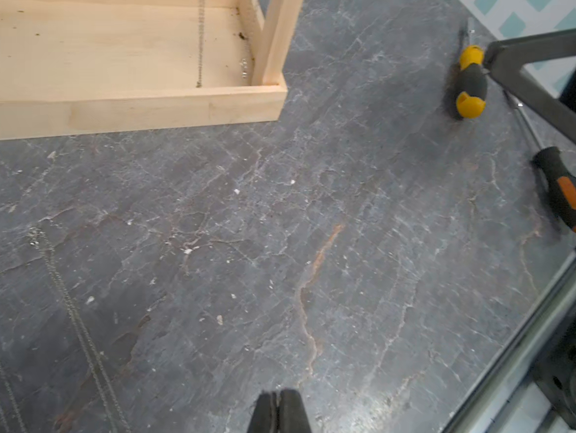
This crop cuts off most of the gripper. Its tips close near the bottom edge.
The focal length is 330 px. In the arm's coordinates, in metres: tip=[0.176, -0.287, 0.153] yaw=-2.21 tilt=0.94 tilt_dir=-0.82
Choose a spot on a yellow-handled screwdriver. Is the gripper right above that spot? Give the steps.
Yellow-handled screwdriver: at (469, 85)
Going straight down, the gripper lands at: (221, 405)
Offset right in the picture ~ 0.261 m
Offset up in the picture ~ 0.304 m
Picture right, in the arm's axes = (cos(yaw), sin(yaw)) = (cos(-2.21), sin(-2.21)) = (-0.597, -0.803)
Picture up, in the arm's axes = (-sin(yaw), cos(yaw)) = (0.803, -0.597)
Move = offset right * picture right + offset up * picture up = 0.261 * (-0.597, -0.803) + 0.304 * (0.803, -0.597) = (0.088, -0.391) m
Goal = tip + move = (0.176, -0.287) + (0.088, -0.391) = (0.264, -0.678) m
Distance to move = sqrt(0.088**2 + (-0.391)**2) = 0.401 m
Lined up (within 0.02 m)? 0.401 >= 0.02, so no
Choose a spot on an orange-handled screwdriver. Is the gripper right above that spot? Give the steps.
Orange-handled screwdriver: at (567, 192)
Going straight down, the gripper lands at: (221, 405)
Offset right in the picture ~ 0.354 m
Offset up in the picture ~ 0.187 m
Picture right, in the arm's axes = (cos(yaw), sin(yaw)) = (cos(-2.21), sin(-2.21)) = (-0.597, -0.803)
Picture up, in the arm's axes = (-sin(yaw), cos(yaw)) = (0.803, -0.597)
Move = offset right * picture right + offset up * picture up = 0.354 * (-0.597, -0.803) + 0.187 * (0.803, -0.597) = (-0.061, -0.396) m
Goal = tip + move = (0.176, -0.287) + (-0.061, -0.396) = (0.115, -0.683) m
Distance to move = sqrt((-0.061)**2 + (-0.396)**2) = 0.401 m
Lined up (within 0.02 m)? 0.401 >= 0.02, so no
